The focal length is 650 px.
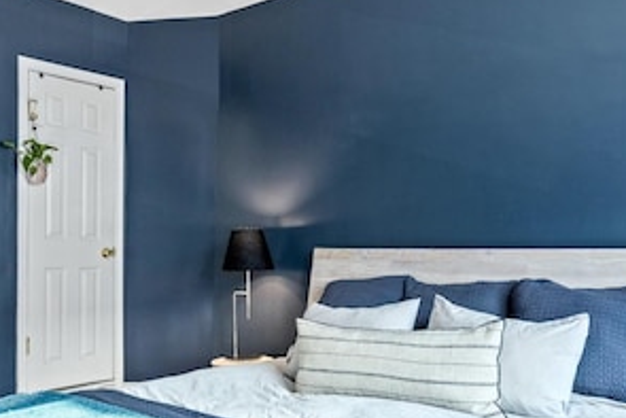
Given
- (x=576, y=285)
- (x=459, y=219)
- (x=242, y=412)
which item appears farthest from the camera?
(x=459, y=219)

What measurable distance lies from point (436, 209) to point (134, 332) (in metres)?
2.33

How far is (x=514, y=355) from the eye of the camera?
2.27 metres

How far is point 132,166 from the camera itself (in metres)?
4.52

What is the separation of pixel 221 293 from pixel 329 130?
4.46ft

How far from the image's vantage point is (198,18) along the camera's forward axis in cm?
459

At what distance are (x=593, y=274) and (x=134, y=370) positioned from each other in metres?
3.08

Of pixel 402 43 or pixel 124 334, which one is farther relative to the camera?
pixel 124 334

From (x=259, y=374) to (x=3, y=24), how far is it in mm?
2714

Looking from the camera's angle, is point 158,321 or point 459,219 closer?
point 459,219

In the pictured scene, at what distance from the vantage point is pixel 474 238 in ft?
10.8

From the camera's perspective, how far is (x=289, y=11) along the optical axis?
13.7 ft

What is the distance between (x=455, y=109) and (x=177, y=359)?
2.54 metres

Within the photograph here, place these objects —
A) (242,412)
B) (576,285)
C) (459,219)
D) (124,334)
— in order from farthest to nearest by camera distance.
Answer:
(124,334), (459,219), (576,285), (242,412)

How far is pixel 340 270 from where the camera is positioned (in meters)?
3.62

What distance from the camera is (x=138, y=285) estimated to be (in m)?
4.51

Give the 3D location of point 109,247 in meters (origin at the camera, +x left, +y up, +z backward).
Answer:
(1.40, -0.27, -4.38)

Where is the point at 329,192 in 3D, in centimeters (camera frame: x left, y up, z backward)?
(-9, 9, -387)

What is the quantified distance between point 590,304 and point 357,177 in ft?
5.18

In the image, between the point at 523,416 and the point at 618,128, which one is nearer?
the point at 523,416

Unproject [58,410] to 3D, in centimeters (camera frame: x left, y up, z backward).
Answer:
(77, -61, -189)

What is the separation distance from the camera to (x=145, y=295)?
451 centimetres

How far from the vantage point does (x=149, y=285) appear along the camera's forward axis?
4.52 m
